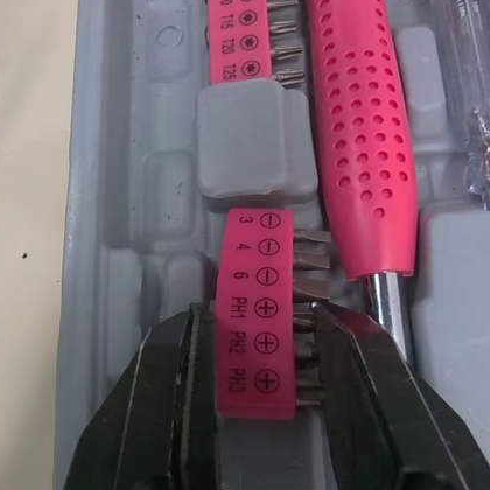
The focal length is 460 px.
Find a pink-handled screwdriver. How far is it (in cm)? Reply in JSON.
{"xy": [366, 166], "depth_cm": 10.3}
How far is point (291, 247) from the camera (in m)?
0.10
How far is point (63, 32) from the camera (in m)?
0.15
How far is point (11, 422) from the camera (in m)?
0.12
